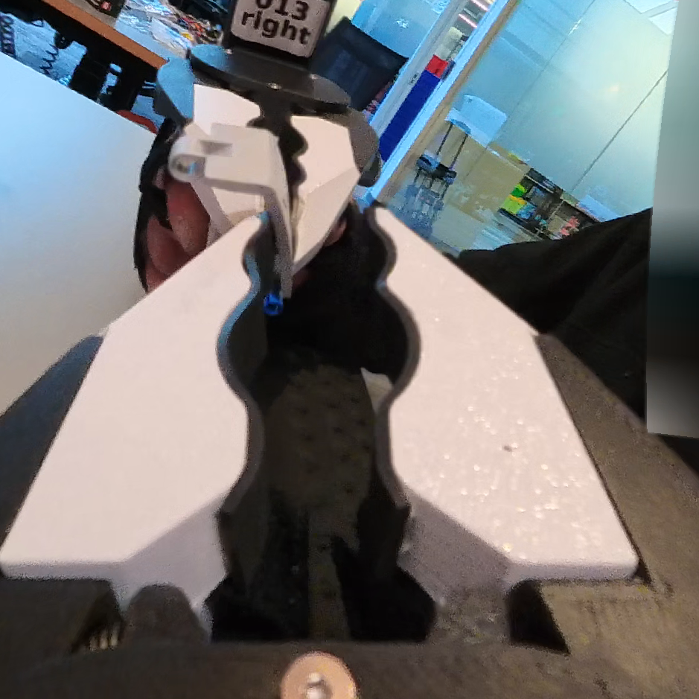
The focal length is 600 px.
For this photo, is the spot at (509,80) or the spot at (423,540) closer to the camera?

The spot at (423,540)

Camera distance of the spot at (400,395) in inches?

3.4 inches

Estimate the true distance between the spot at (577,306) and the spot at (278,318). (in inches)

8.4 inches

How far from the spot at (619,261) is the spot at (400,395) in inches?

15.5 inches

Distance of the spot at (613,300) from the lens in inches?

15.8 inches

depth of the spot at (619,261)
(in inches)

16.8 inches

